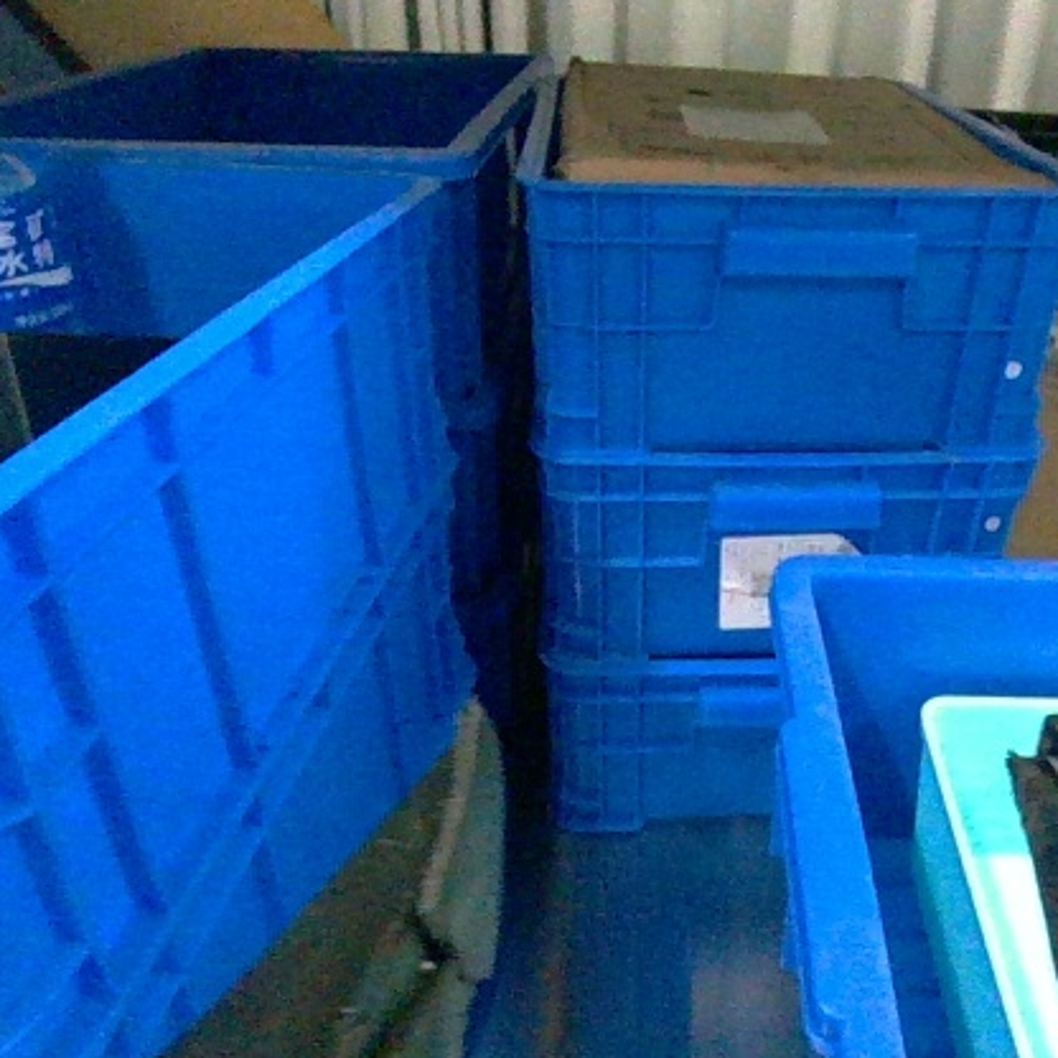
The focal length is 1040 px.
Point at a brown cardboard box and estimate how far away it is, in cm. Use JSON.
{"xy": [639, 123], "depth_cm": 67.4}
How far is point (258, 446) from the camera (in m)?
0.364
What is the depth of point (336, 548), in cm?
44.7
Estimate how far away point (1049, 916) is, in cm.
9.5
